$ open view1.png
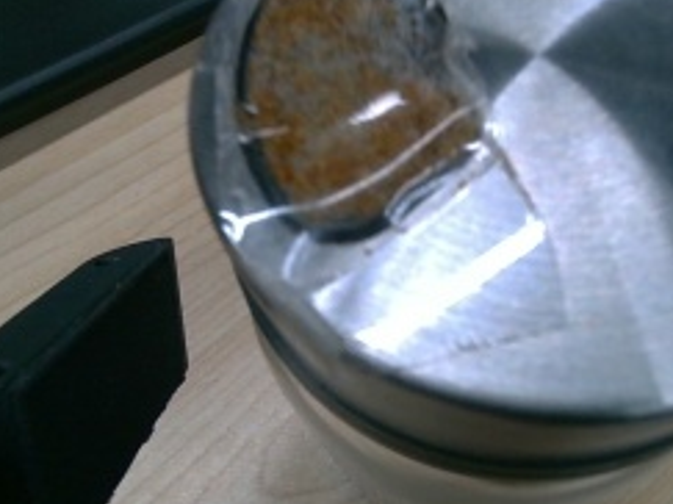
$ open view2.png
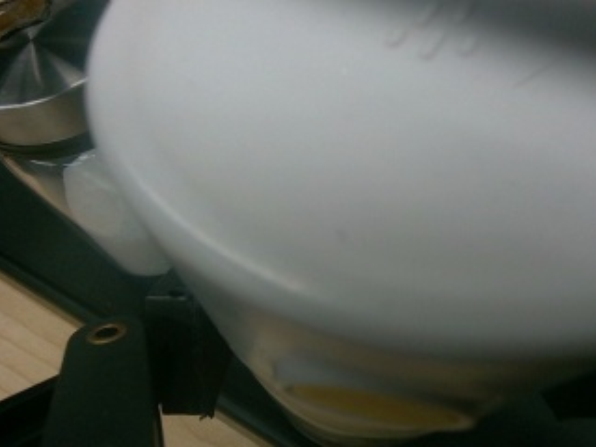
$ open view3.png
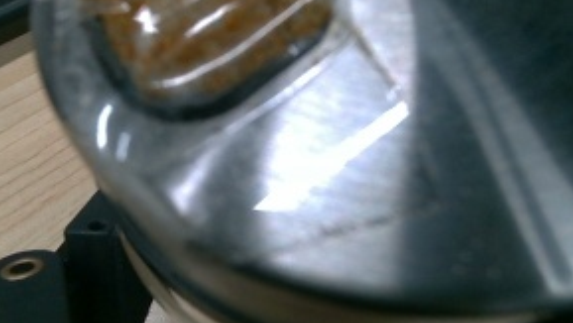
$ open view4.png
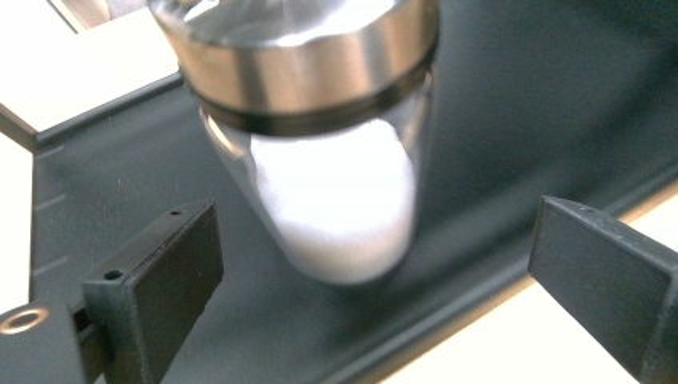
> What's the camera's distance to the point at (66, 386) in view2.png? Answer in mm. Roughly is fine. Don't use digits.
Fifty-eight millimetres
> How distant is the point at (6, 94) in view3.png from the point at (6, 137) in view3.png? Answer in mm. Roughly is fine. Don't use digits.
Sixteen millimetres
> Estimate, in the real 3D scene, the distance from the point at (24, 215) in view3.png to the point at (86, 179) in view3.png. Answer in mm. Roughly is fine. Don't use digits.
Eighteen millimetres
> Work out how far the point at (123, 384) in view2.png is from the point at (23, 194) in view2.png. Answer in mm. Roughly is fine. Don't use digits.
One hundred ninety-seven millimetres
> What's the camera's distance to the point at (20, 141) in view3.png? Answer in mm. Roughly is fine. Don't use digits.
One hundred seventeen millimetres
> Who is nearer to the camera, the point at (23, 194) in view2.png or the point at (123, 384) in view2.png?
The point at (123, 384) in view2.png
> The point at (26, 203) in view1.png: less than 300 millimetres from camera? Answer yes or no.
Yes
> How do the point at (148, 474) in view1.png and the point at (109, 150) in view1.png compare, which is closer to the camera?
The point at (148, 474) in view1.png
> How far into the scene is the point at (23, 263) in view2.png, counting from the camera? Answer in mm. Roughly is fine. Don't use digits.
One hundred ninety-four millimetres
